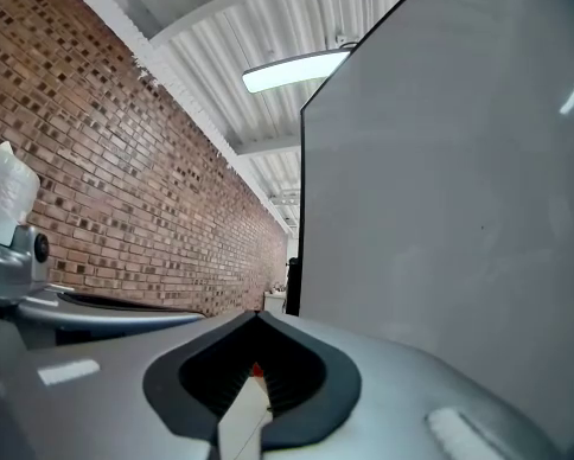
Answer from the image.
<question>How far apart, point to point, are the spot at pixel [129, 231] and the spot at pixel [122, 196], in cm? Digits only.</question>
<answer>23.5</answer>
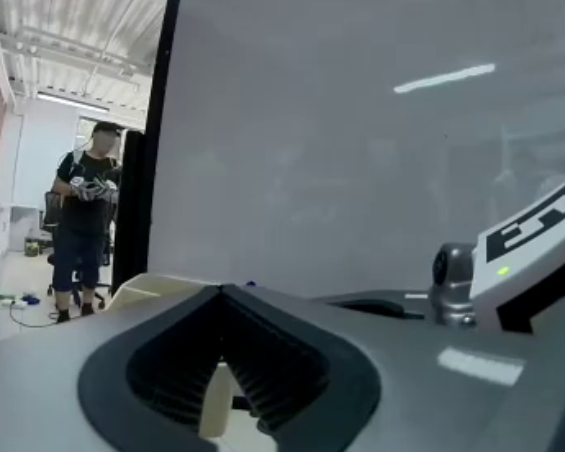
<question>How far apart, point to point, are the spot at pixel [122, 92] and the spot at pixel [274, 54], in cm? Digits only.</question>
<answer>373.9</answer>
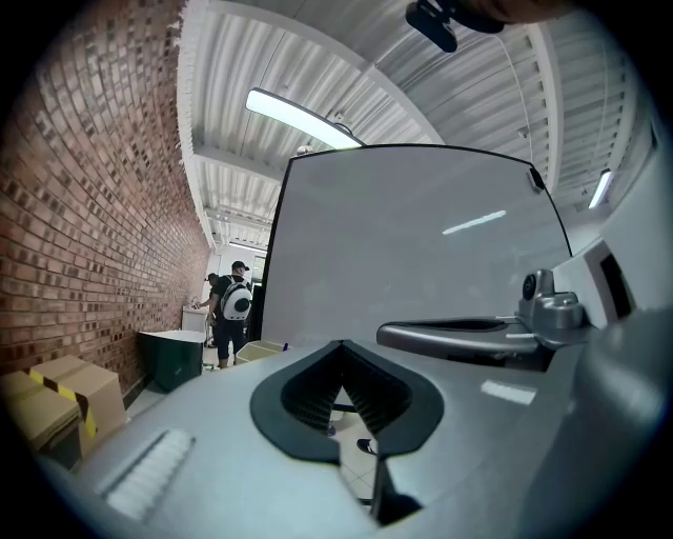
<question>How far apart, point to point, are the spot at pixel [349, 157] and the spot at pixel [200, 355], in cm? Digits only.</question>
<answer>207.9</answer>
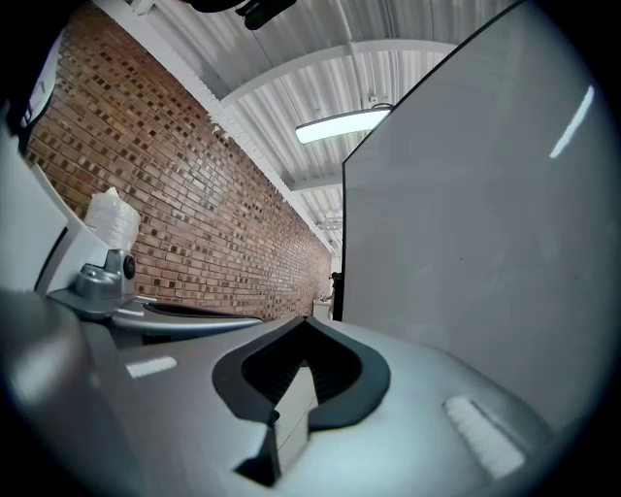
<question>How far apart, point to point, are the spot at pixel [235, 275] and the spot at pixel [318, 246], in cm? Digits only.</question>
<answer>272.7</answer>
